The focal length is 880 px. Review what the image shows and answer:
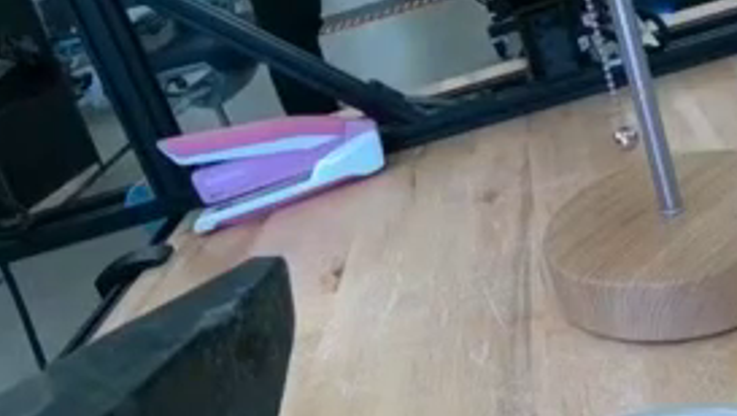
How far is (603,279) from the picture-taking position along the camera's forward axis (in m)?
0.40

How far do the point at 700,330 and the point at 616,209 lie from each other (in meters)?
0.09

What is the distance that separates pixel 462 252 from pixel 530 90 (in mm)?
245

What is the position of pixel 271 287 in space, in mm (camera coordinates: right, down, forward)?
(-11, 9, 108)

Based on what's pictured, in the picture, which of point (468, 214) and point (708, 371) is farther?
point (468, 214)

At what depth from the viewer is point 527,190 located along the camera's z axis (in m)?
0.60

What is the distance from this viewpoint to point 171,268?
28.15 inches

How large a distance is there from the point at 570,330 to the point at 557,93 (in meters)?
0.35

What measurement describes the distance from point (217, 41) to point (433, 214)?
27.2cm

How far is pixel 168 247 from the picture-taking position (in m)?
0.75

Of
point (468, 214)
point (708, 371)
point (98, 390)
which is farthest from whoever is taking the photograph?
point (468, 214)

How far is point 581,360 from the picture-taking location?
0.41m

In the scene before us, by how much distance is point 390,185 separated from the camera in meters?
0.71

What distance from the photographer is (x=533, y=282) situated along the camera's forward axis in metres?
0.49

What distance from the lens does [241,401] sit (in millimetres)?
100

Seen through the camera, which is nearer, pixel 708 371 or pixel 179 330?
pixel 179 330

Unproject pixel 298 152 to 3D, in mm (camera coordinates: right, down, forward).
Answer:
(-55, -47, 742)

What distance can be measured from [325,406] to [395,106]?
368 mm

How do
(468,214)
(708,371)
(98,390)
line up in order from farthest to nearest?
(468,214), (708,371), (98,390)

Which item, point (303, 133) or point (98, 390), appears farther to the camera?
point (303, 133)

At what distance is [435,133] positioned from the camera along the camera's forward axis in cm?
77.0

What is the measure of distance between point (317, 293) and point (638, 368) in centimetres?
25.1

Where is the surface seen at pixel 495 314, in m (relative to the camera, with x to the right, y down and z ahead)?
(0.071, 0.058, 0.477)
